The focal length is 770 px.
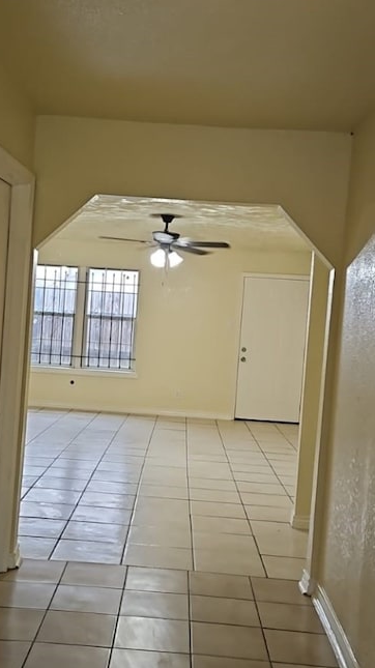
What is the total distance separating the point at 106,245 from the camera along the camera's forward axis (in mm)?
9972

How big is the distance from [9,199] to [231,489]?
3.27 meters

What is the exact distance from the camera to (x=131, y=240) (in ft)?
29.6

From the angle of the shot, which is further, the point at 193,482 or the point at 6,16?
the point at 193,482

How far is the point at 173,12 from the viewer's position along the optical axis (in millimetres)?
2452

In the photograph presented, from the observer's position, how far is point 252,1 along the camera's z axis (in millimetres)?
2324

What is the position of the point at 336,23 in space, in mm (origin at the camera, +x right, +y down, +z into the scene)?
(464, -972, 2458)

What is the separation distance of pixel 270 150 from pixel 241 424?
20.4ft

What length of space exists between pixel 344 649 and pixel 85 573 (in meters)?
1.40

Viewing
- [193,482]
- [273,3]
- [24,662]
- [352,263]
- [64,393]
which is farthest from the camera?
[64,393]

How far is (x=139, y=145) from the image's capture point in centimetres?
388

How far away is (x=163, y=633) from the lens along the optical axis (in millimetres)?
3315

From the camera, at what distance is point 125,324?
10069 millimetres

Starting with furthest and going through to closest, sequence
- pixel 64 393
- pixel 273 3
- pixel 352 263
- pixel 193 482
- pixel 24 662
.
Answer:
pixel 64 393 → pixel 193 482 → pixel 352 263 → pixel 24 662 → pixel 273 3

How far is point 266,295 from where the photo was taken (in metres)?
10.00

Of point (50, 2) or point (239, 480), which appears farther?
point (239, 480)

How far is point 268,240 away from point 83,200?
16.9 feet

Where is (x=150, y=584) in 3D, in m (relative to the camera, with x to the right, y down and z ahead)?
(-0.19, 1.26, 3.88)

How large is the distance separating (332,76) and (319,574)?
233cm

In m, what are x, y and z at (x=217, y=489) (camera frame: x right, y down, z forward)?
(0.23, 1.22, 6.09)

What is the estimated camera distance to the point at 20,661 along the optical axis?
117 inches

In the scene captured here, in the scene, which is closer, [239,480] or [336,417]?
[336,417]

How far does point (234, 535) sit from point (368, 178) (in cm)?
245
